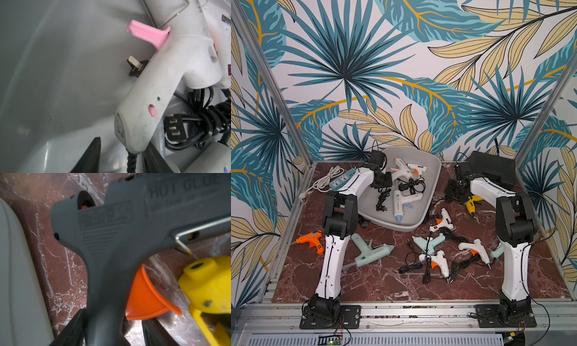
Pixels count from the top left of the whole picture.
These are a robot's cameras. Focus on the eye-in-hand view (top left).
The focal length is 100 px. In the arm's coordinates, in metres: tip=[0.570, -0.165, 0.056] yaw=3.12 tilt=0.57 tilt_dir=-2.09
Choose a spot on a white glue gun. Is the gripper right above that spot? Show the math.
White glue gun: at (162, 83)
Spot straight below the gripper: (120, 140)
Error right in the picture ≈ 0.030 m
Error up in the picture ≈ 0.052 m
Picture right, in the arm's axes = (cos(yaw), sin(yaw)) = (cos(3.12), sin(3.12)) = (-1.000, 0.022)
Picture up, in the arm's axes = (-sin(yaw), cos(yaw)) = (-0.022, -1.000)
Move = error right * picture right + error up * picture up = 0.030 * (-1.000, 0.022) + 0.052 * (-0.022, -1.000) = (-0.031, -0.051) m
Target = tip + move = (0.570, -0.165) + (-0.031, -0.051) = (0.539, -0.216) m
Length of the move = sqrt((-0.031)^2 + (-0.051)^2) = 0.060 m
Lined up (within 0.02 m)? 0.060 >= 0.02, so no
